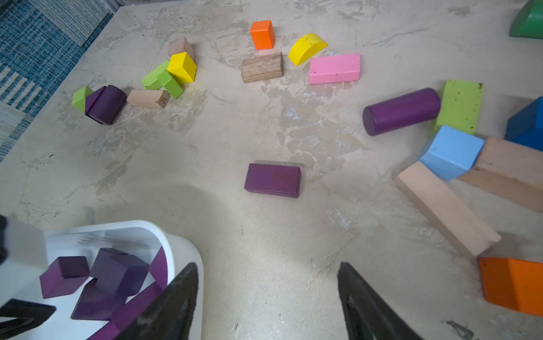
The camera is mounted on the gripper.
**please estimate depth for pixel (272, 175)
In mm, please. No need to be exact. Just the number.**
209

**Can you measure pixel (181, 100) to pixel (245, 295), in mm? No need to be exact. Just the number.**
281

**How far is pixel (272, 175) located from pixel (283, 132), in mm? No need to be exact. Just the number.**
61

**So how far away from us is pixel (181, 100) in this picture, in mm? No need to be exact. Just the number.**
314

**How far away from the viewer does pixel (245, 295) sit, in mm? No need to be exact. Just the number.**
188

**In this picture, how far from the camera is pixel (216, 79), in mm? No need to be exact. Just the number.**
310

